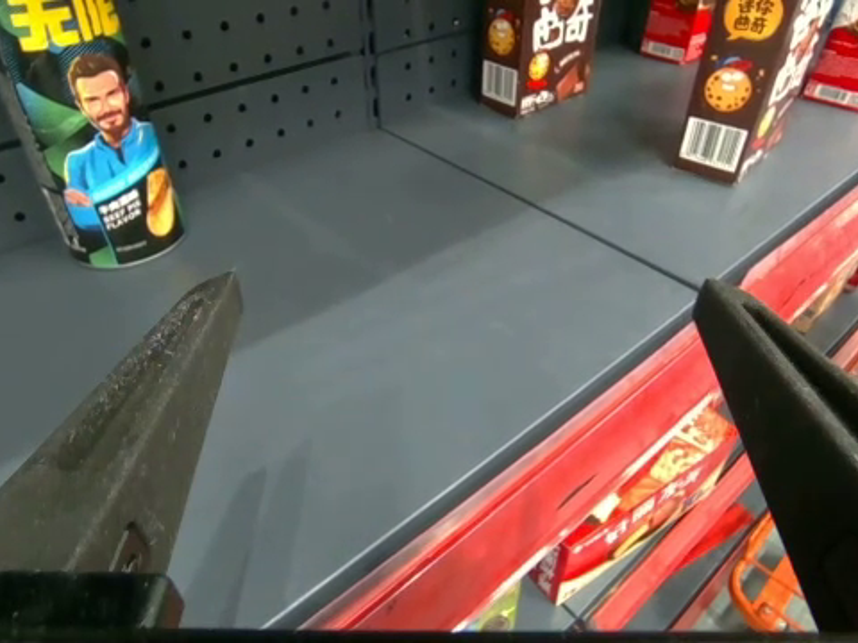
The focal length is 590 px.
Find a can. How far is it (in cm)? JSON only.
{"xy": [50, 41], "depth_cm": 30.5}
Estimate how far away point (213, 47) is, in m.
0.44
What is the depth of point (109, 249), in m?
0.38
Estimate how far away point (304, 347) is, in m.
0.32
